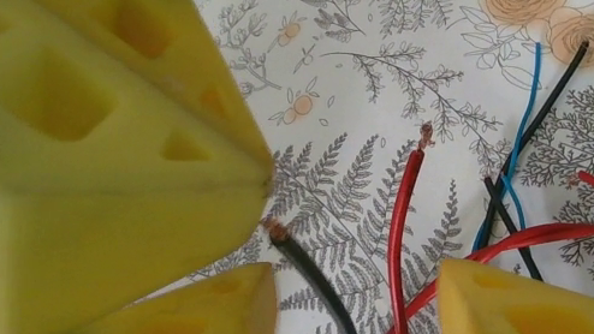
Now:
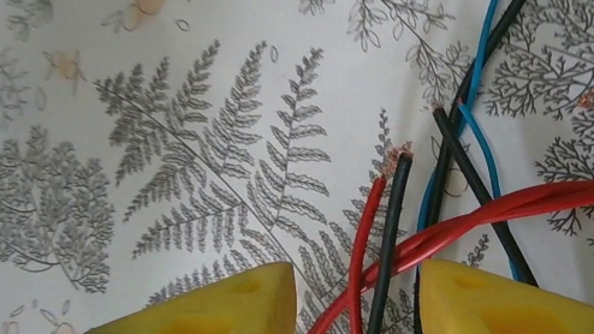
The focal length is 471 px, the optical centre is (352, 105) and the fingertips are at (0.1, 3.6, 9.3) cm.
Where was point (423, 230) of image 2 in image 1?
[469, 255]
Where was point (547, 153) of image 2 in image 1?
[561, 210]
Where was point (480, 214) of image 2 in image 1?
[506, 242]
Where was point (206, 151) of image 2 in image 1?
[331, 203]
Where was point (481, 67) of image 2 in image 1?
[517, 154]
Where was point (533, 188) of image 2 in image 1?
[545, 225]
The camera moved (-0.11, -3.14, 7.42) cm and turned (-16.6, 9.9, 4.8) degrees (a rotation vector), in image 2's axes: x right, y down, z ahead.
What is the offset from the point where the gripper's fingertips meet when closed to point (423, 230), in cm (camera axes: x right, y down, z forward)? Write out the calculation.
In image 1: (469, 255)
Lens distortion: small
With the camera's turn undone = (469, 255) rotated by (16.6, -9.9, -4.8) degrees = (387, 105)
Parallax in y = 105 − 230 = -125 px
Pixels from centre = 105 − 105 = 0 px
Depth = (focal length × move down − pixels from centre × move ahead) / parallax = (471 × (-3.14) − 0 × 7.42) / (-125) = (-1478.94 − 0) / (-125) = -1478.94 / (-125) = 11.8 cm
Right of the camera = (x − centre x) × depth / focal length = (423 − 352) × 11.8 / 471 = 1.8 cm
Down from the camera = (y − centre y) × depth / focal length = (230 − 105) × 11.8 / 471 = 3.1 cm
From the fingertips = (right, down, depth) − fingertips = (1.8, 3.1, 11.8) − (0.1, 3.6, 9.3) = (1.7, -0.5, 2.5) cm
Between the fingers? no
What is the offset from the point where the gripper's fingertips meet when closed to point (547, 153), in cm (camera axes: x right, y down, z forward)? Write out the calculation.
In image 1: (561, 210)
Lens distortion: small
With the camera's turn undone = (561, 210) rotated by (16.6, -9.9, -4.8) degrees = (469, 56)
Parallax in y = 56 − 153 = -97 px
Pixels from centre = 56 − 105 = -49 px
Depth = (focal length × move down − pixels from centre × move ahead) / parallax = (471 × (-3.14) − (-49) × 7.42) / (-97) = (-1478.94 − (-363.58)) / (-97) = -1115.36 / (-97) = 11.5 cm
Right of the camera = (x − centre x) × depth / focal length = (547 − 352) × 11.5 / 471 = 4.8 cm
Down from the camera = (y − centre y) × depth / focal length = (153 − 105) × 11.5 / 471 = 1.2 cm
From the fingertips = (right, down, depth) − fingertips = (4.8, 1.2, 11.5) − (0.1, 3.6, 9.3) = (4.7, -2.4, 2.2) cm
Between the fingers? no
